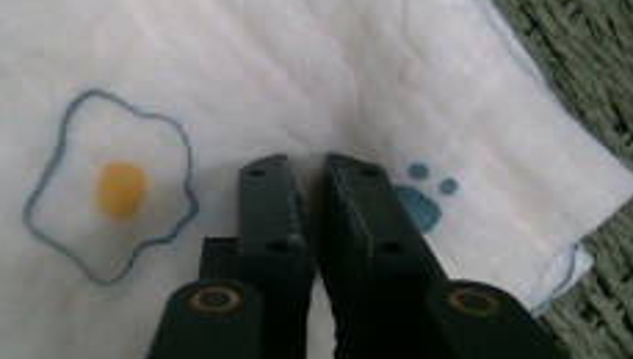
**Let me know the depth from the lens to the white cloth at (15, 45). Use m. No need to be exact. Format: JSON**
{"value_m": 0.08}

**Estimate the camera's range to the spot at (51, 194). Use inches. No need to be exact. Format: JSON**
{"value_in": 3}

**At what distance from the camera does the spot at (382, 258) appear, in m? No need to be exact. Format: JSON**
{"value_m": 0.07}

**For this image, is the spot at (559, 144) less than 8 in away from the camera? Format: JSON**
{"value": true}

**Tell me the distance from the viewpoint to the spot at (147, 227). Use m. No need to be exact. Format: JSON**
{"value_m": 0.09}

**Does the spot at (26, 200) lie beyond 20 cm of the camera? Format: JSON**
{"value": false}

